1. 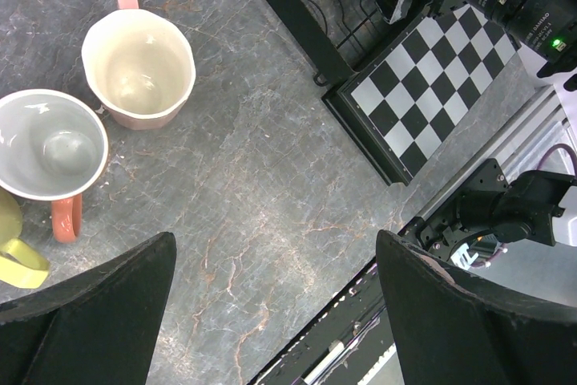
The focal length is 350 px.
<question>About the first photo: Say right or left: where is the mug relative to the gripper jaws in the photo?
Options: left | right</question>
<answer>left</answer>
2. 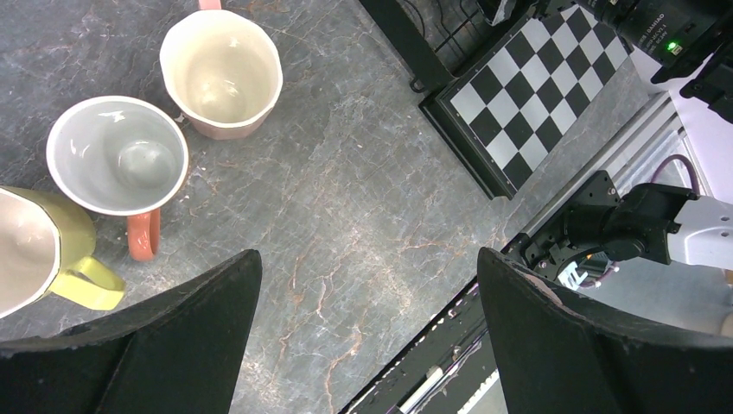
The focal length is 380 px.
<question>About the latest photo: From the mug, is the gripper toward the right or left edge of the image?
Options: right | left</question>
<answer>right</answer>
